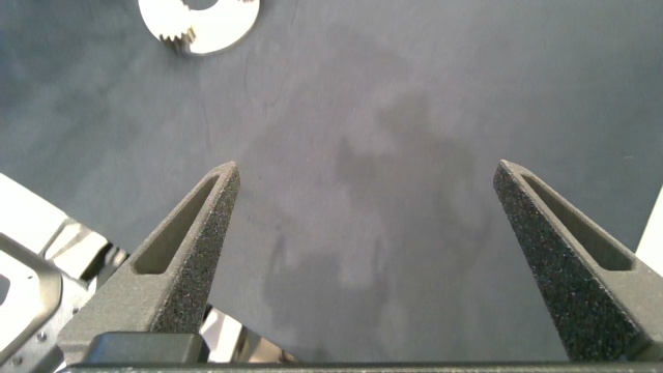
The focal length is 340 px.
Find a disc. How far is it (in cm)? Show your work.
Location: (224, 25)
Endpoints: (147, 27), (251, 27)
Size in pixels = 251 - 147 = 104 px
True size ≈ 11.7 cm
Depth = focal length * true size / size in pixels = 340 * 11.7 / 104 = 38.2 cm
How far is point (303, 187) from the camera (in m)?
0.371
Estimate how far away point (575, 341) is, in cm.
8.1
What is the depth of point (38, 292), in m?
0.372
